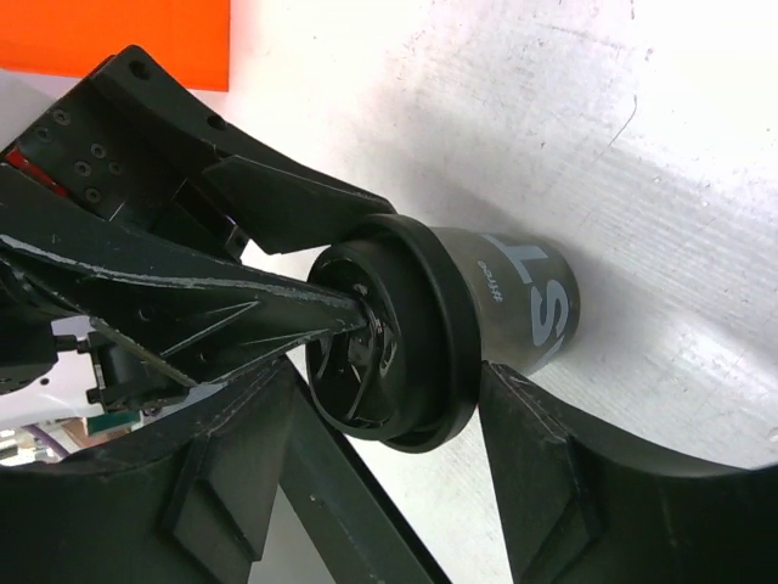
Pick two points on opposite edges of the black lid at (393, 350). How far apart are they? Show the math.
Real span ≈ 8.1 cm
Edges: (393, 215), (393, 447)
Span in pixels = 447 - 215 = 232 px
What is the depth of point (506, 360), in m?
0.170
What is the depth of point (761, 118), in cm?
15.7
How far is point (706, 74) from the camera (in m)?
0.167
